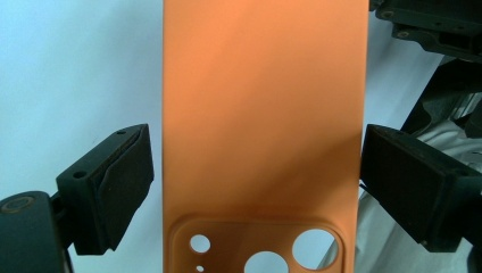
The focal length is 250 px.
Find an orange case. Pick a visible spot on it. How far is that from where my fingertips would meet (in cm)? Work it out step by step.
Where the fingertips would meet: pixel (262, 153), depth ≈ 11.4 cm
Orange case: pixel (265, 56), depth ≈ 8.1 cm
Forward = object depth - fingertip depth = 8.1 - 11.4 = -3.3 cm
Right of the fingertips ≈ -0.2 cm
Down from the fingertips ≈ -3.4 cm
Distance = sqrt(forward^2 + right^2 + down^2) = sqrt((-3.3)^2 + (-0.2)^2 + (-3.4)^2) = 4.7 cm
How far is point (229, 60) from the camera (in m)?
0.081
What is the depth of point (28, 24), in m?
0.137
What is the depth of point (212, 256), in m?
0.086
